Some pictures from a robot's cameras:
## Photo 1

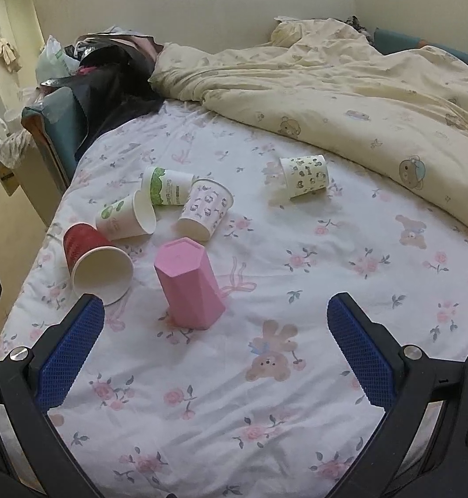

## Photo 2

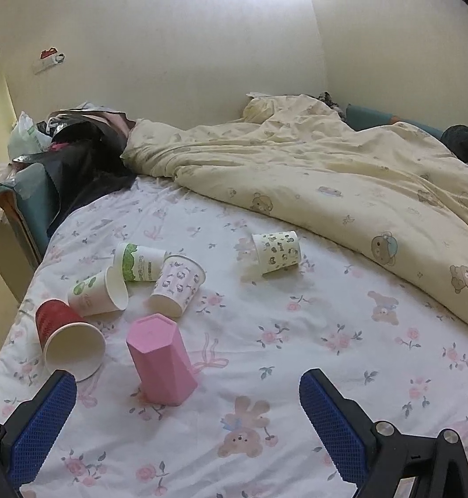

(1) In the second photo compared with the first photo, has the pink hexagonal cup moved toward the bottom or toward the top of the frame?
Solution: Toward the bottom
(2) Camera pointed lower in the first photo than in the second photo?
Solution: Yes
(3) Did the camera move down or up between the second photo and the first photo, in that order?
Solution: Down
